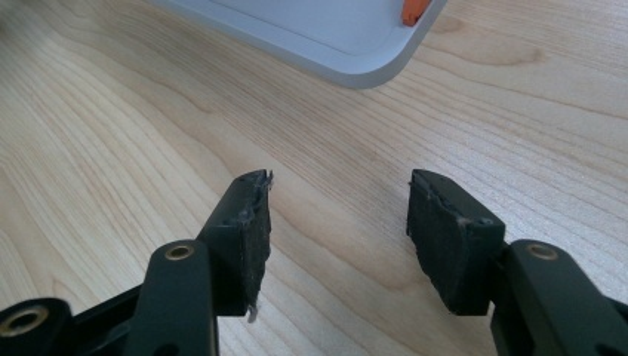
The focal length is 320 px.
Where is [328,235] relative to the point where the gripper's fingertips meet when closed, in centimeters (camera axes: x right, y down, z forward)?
(-0.3, 1.7, 2.2)

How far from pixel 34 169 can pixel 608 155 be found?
30.3 cm

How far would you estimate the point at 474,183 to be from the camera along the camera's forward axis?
0.12m

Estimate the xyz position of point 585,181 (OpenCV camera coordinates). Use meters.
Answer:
(0.093, 0.001, 0.109)

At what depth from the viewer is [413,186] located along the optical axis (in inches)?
3.71

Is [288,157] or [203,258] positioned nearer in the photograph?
[203,258]

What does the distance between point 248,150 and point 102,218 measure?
9.5cm

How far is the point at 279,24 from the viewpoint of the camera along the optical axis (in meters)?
0.16

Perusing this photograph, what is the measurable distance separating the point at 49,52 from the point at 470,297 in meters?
0.31

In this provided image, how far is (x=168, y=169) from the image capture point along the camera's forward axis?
17.2 cm

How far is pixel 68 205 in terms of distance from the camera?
0.19 metres

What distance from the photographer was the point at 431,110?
134 mm

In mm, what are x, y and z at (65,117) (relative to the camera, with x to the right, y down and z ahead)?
(-167, -40, 215)

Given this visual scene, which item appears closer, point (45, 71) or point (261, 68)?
point (261, 68)

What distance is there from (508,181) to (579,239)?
2.8 cm

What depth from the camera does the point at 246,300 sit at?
0.07m

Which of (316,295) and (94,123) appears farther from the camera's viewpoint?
(94,123)

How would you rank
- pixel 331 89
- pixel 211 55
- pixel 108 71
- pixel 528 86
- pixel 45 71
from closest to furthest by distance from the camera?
pixel 528 86 < pixel 331 89 < pixel 211 55 < pixel 108 71 < pixel 45 71

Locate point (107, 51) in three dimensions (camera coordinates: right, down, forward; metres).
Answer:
(-0.141, -0.086, 0.219)

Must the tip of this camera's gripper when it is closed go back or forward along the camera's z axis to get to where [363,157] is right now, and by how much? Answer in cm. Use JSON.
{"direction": "forward", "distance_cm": 2.6}

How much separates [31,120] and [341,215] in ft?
0.78

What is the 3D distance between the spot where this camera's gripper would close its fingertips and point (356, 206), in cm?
2.3

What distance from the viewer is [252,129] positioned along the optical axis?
161 millimetres

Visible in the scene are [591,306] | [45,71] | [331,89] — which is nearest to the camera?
[591,306]

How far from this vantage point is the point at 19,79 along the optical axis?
9.69 inches

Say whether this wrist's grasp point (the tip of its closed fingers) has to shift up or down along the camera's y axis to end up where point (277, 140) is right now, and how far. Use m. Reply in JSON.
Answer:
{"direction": "up", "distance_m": 0.024}

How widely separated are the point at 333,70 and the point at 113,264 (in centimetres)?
15.0
